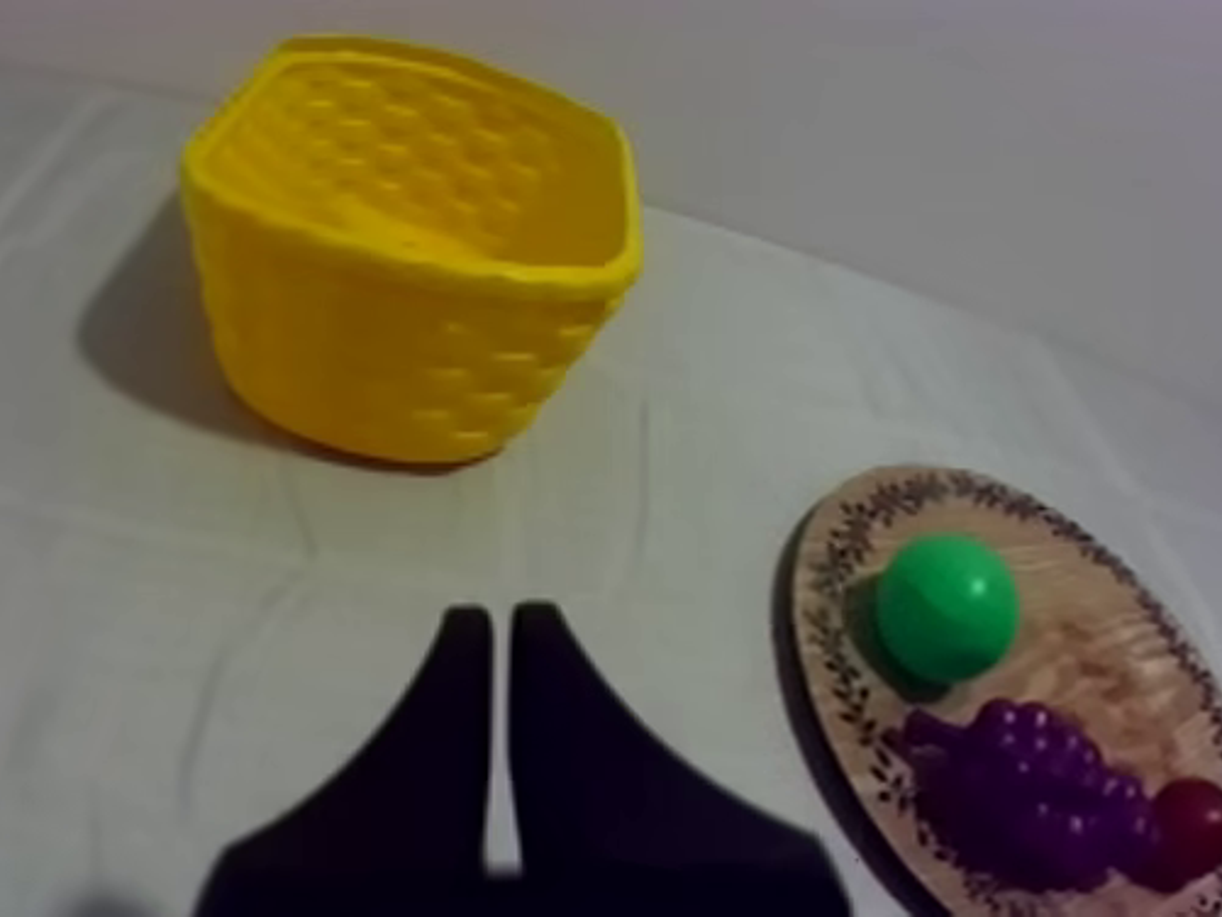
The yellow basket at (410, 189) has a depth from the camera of 54.3 centimetres.
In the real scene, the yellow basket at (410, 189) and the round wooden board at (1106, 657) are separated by 48.7 centimetres, point to point.
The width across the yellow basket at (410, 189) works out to 17.7 centimetres.
